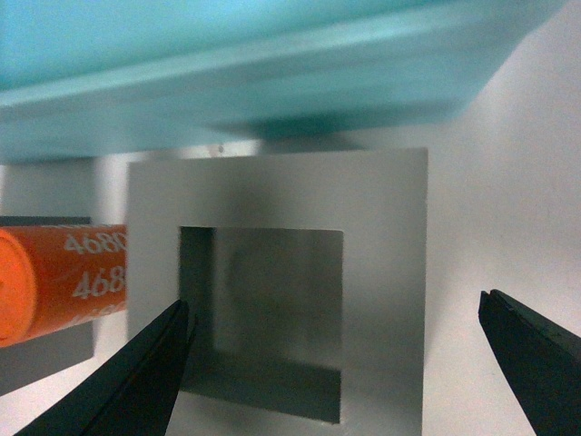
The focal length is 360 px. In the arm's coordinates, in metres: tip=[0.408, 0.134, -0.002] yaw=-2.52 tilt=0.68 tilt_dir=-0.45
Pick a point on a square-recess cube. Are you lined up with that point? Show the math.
Square-recess cube: pixel (386, 236)
Where the gripper would land if it went straight down: (329, 298)
Error right in the picture ≈ 0.018 m
Error up in the picture ≈ 0.019 m
Picture right, in the arm's axes = (cos(yaw), sin(yaw)) = (cos(-2.52), sin(-2.52)) = (-0.813, -0.582)
Picture up, in the arm's axes = (-sin(yaw), cos(yaw)) = (0.582, -0.813)
Move = error right * picture right + error up * picture up = 0.018 * (-0.813, -0.582) + 0.019 * (0.582, -0.813) = (-0.004, -0.026) m
Target = tip + move = (0.408, 0.134) + (-0.004, -0.026) = (0.404, 0.108) m
Length of the move = sqrt((-0.004)^2 + (-0.026)^2) = 0.026 m
Lined up (within 0.02 m)? 0.026 >= 0.02, so no
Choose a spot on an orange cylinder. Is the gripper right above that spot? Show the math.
Orange cylinder: pixel (64, 277)
Where the gripper would land if it went straight down: (329, 298)
Error right in the picture ≈ -0.106 m
Error up in the picture ≈ 0.002 m
Picture right, in the arm's axes = (cos(yaw), sin(yaw)) = (cos(-2.52), sin(-2.52)) = (-0.813, -0.582)
Picture up, in the arm's axes = (-sin(yaw), cos(yaw)) = (0.582, -0.813)
Move = error right * picture right + error up * picture up = -0.106 * (-0.813, -0.582) + 0.002 * (0.582, -0.813) = (0.087, 0.060) m
Target = tip + move = (0.408, 0.134) + (0.087, 0.060) = (0.495, 0.194) m
Length of the move = sqrt(0.087^2 + 0.060^2) = 0.106 m
Lined up (within 0.02 m)? 0.106 >= 0.02, so no
